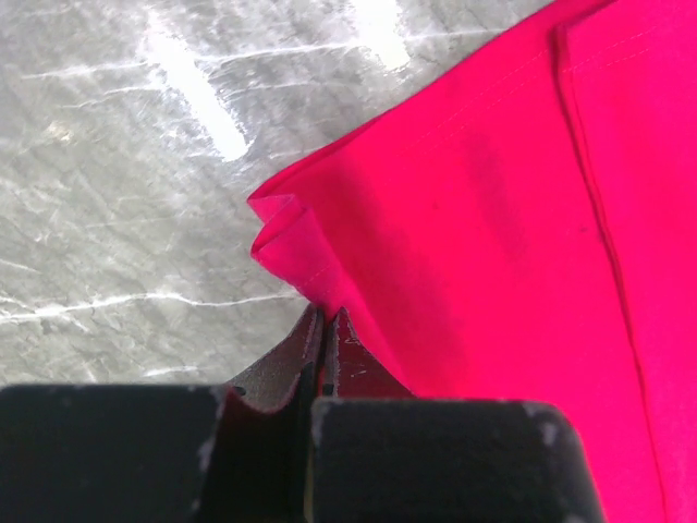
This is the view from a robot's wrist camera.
The distance from the camera to the spot at pixel (x=391, y=344) is 210 mm.
The distance from the camera to the spot at pixel (x=686, y=228) is 193 mm.
The distance from the camera to the spot at pixel (x=482, y=61) is 160 mm.
